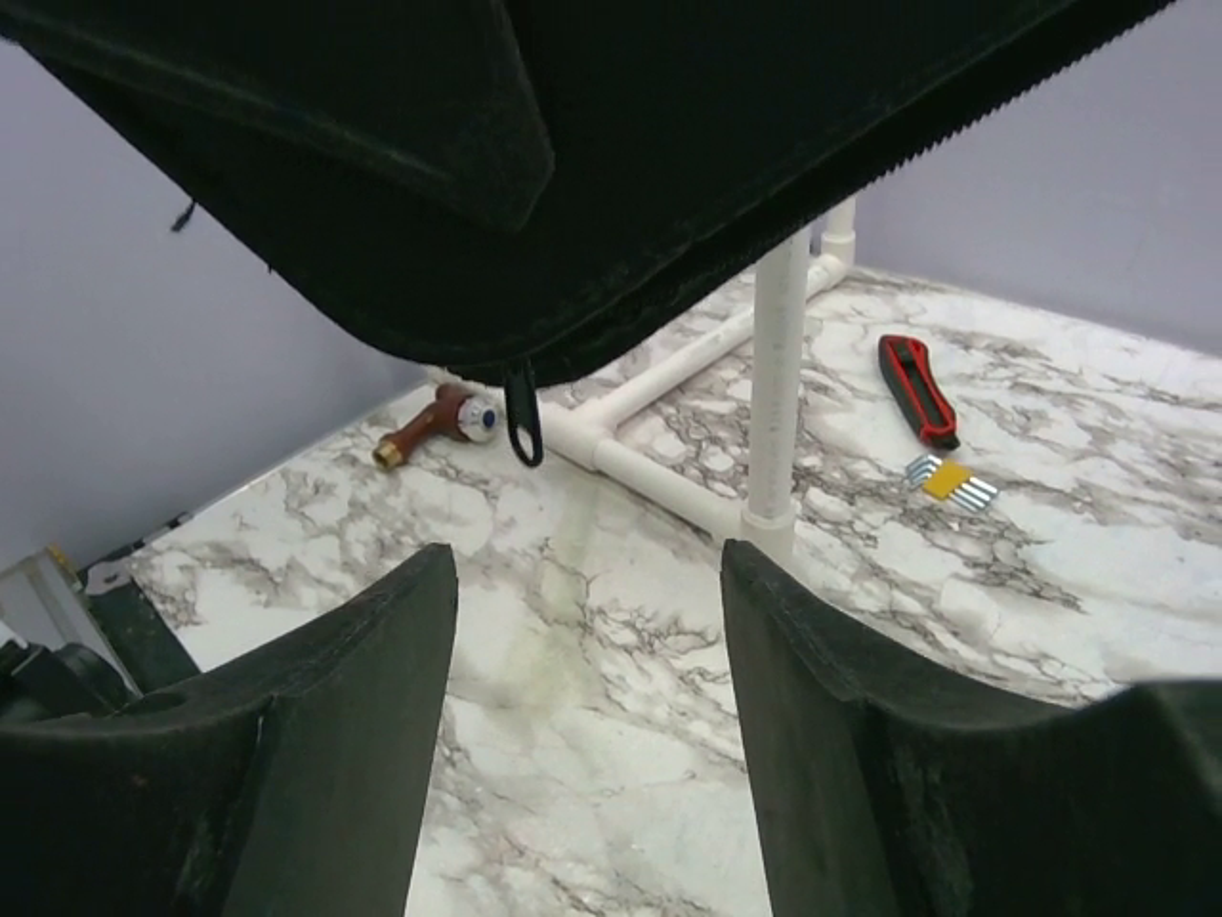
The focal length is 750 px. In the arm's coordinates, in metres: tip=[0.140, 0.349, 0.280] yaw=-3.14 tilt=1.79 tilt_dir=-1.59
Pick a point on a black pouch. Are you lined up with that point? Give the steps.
Black pouch: pixel (499, 186)
Spot straight below the gripper: (585, 561)
Error right in the image ~ -0.002 m
Error up in the image ~ -0.002 m
Image right, in the arm's axes = (cos(yaw), sin(yaw)) = (cos(-3.14), sin(-3.14)) = (-1.000, -0.002)
Image up, in the arm's axes = (-sin(yaw), cos(yaw)) = (0.002, -1.000)
Move = error right * image right + error up * image up = -0.002 * (-1.000, -0.002) + (-0.002) * (0.002, -1.000) = (0.002, 0.002) m
New position = tip + move = (0.140, 0.349) + (0.002, 0.002) = (0.142, 0.351) m
Length of the move = sqrt(0.002**2 + 0.002**2) = 0.003 m
Lined up (within 0.02 m)? 0.003 < 0.02, so yes
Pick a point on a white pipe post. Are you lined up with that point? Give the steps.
White pipe post: pixel (770, 514)
Spot straight below the gripper: (585, 561)
Error right in the image ~ 0.077 m
Error up in the image ~ 0.234 m
Image right, in the arm's axes = (cos(yaw), sin(yaw)) = (cos(-3.14), sin(-3.14)) = (-1.000, -0.002)
Image up, in the arm's axes = (-sin(yaw), cos(yaw)) = (0.002, -1.000)
Move = error right * image right + error up * image up = 0.077 * (-1.000, -0.002) + 0.234 * (0.002, -1.000) = (-0.077, -0.234) m
New position = tip + move = (0.140, 0.349) + (-0.077, -0.234) = (0.063, 0.115) m
Length of the move = sqrt((-0.077)**2 + (-0.234)**2) = 0.246 m
Lined up (within 0.02 m)? 0.246 >= 0.02, so no
